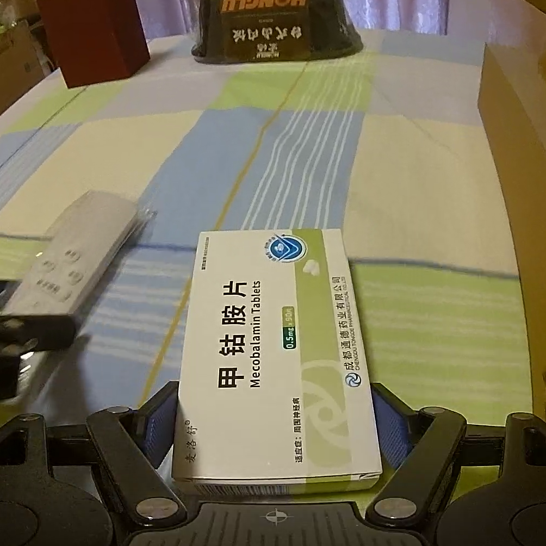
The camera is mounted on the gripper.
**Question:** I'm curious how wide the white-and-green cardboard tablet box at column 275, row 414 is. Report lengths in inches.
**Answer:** 2.5 in

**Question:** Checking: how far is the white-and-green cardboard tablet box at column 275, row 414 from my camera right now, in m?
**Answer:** 0.123 m

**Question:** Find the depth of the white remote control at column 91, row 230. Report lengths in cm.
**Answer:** 22.8 cm

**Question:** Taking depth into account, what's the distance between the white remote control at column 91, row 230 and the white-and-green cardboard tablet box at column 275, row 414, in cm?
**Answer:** 17.2 cm

